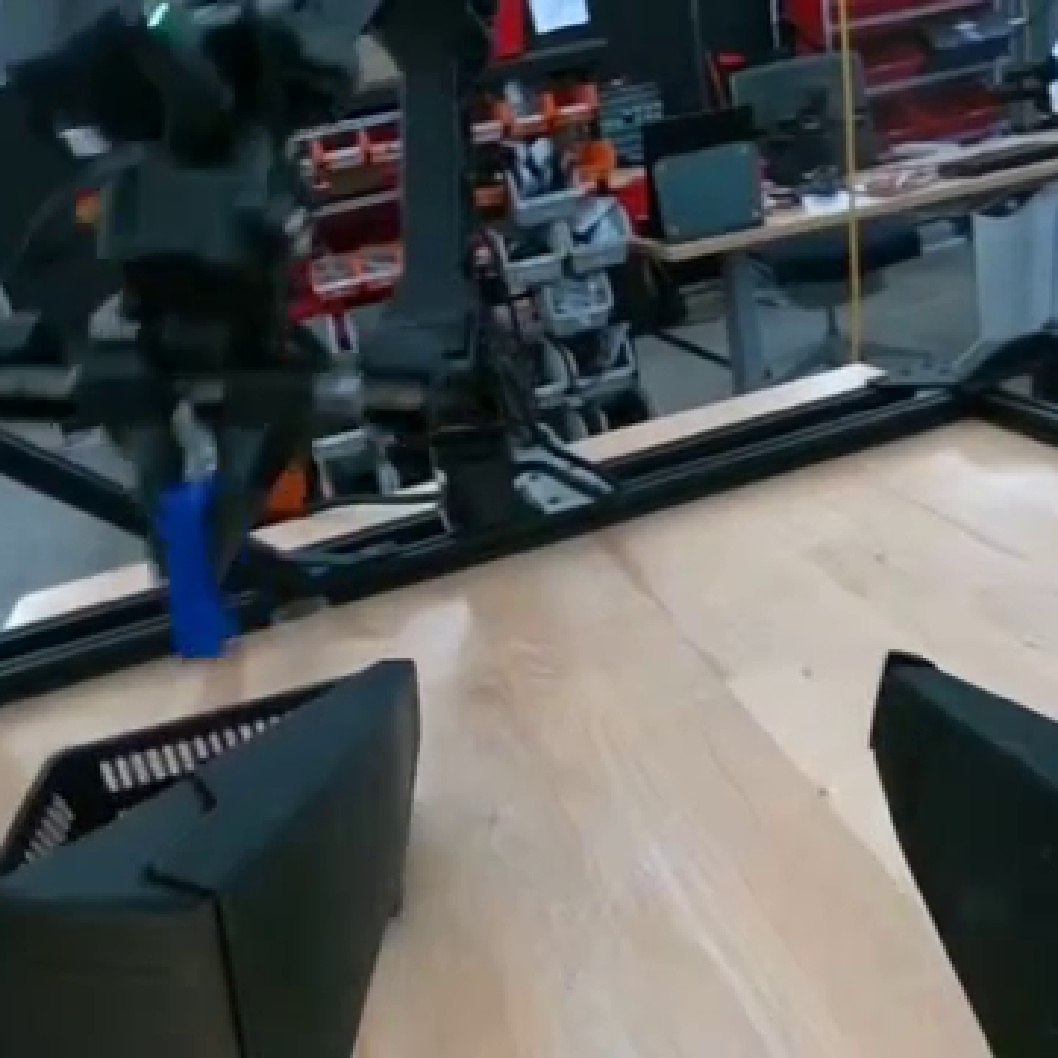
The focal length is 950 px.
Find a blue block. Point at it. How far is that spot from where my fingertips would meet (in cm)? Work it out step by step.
Where the fingertips would meet: at (644, 697), depth ≈ 10.9 cm
Blue block: at (204, 627), depth ≈ 34.4 cm
Forward = object depth - fingertip depth = 34.4 - 10.9 = 23.5 cm
Right of the fingertips ≈ -13.7 cm
Down from the fingertips ≈ 1.5 cm
Total distance = sqrt(forward^2 + right^2 + down^2) = sqrt(23.5^2 + (-13.7)^2 + 1.5^2) = 27.2 cm
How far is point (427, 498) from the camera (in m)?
0.674
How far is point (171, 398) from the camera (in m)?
0.355
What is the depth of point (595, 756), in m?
0.423
